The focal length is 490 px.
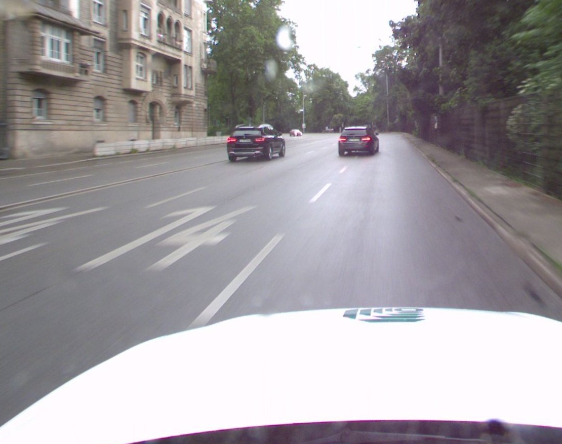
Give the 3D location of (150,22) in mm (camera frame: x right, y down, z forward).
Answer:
(-10039, -15393, 38776)

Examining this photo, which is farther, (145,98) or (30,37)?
(145,98)

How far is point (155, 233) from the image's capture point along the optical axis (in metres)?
7.68

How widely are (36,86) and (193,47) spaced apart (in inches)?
794

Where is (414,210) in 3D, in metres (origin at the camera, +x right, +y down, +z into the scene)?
(2.35, -0.16, 8.40)

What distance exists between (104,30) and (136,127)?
7.76 meters

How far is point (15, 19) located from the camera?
90.5 feet

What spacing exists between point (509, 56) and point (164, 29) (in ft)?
113

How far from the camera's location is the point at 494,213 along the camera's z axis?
23.6 feet

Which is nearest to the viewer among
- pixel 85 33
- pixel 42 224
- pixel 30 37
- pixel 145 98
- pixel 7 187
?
pixel 42 224

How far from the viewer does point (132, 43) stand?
36.8 meters

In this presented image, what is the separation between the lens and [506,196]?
829cm

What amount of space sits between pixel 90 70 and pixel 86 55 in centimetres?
111

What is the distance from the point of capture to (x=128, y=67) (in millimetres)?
37387

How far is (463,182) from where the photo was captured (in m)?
10.7

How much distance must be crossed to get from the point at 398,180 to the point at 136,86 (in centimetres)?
3059

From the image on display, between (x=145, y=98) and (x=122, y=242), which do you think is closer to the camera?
(x=122, y=242)

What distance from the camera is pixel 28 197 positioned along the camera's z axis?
1285 centimetres

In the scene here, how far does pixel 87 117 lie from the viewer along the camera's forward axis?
34207 millimetres

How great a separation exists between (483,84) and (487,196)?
6.76 m

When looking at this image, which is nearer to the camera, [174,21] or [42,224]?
[42,224]

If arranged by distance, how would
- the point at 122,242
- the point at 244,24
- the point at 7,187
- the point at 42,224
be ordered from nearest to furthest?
the point at 122,242 < the point at 42,224 < the point at 7,187 < the point at 244,24

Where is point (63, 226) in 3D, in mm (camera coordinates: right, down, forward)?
(-3295, -18, 8687)
